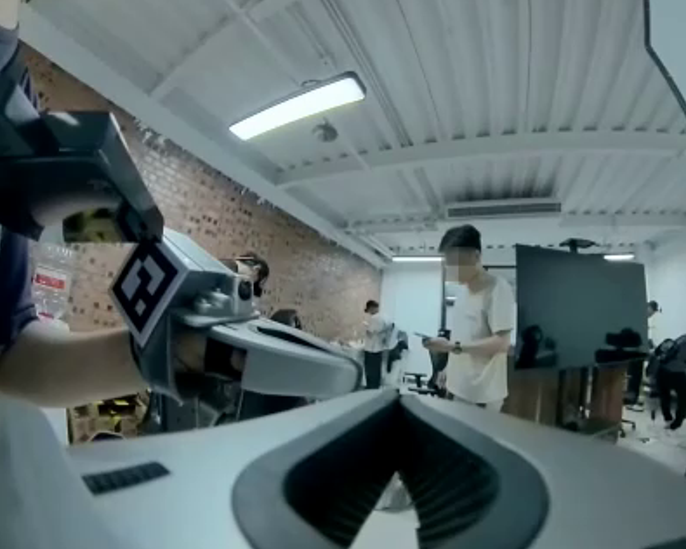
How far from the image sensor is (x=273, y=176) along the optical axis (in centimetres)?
320.3

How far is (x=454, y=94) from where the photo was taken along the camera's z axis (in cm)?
163.8

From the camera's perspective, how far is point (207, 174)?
97.22 inches

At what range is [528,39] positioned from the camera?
0.99 m

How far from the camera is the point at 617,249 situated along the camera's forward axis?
309.4cm

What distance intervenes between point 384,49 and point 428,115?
0.73 metres

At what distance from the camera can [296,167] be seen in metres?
3.15

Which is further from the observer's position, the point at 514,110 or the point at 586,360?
the point at 514,110

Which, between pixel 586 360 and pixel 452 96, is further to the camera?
pixel 452 96

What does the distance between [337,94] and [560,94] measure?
1.69 m

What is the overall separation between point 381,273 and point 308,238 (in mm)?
2077

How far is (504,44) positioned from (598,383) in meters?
2.46

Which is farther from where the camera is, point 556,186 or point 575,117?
point 556,186

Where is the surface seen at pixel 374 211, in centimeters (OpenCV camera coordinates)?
(47.4, -99.7, 400.2)

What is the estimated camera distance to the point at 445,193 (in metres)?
3.19

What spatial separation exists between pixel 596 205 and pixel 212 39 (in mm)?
4627

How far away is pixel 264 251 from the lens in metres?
3.18

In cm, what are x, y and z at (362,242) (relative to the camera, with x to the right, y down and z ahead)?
(33.8, -58.3, 471.7)

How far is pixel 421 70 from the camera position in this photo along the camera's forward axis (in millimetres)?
1506

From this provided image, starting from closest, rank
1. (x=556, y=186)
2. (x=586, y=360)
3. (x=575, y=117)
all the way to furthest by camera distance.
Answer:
(x=586, y=360) < (x=575, y=117) < (x=556, y=186)

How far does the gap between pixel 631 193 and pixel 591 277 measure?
2491 mm

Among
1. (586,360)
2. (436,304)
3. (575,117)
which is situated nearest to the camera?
(586,360)

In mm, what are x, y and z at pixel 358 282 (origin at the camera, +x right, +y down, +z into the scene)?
(300, 155, 5123)
